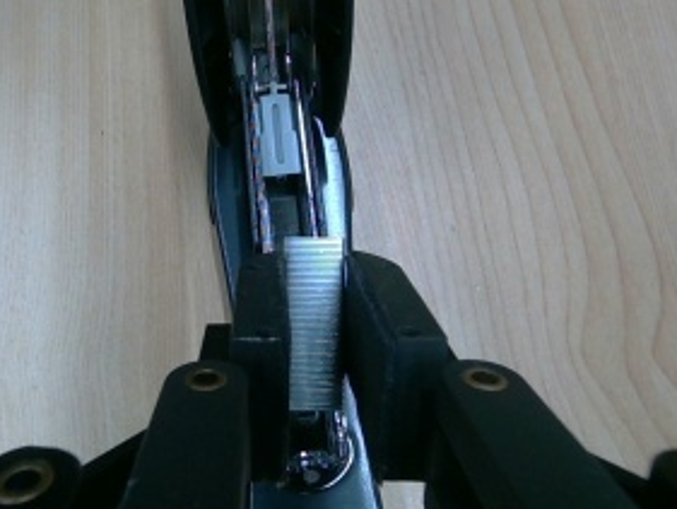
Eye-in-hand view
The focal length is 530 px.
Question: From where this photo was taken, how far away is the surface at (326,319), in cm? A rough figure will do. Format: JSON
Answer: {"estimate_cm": 10}

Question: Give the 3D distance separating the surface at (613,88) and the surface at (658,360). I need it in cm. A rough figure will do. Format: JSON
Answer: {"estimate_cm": 11}

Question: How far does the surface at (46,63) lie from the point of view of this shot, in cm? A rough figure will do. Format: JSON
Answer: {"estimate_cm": 21}

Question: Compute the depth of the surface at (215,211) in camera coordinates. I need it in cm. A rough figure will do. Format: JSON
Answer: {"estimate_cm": 19}

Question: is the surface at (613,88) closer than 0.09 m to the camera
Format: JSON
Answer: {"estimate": false}

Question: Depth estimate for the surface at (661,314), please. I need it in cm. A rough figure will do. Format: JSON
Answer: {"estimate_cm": 20}

